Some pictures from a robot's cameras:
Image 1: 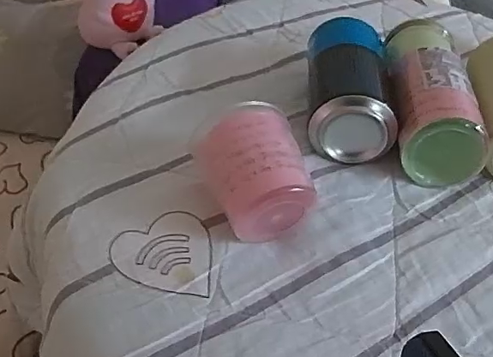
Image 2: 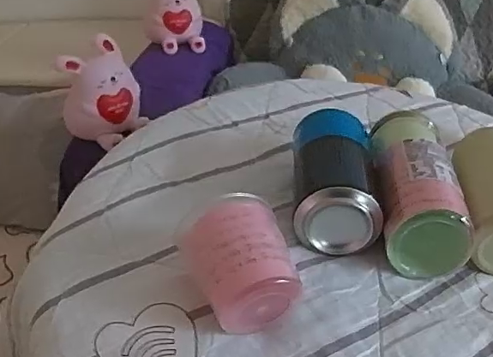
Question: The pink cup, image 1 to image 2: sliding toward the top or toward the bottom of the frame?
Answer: Toward the bottom

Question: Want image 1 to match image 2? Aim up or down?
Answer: Up

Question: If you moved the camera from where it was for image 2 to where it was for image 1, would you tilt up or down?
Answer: Down

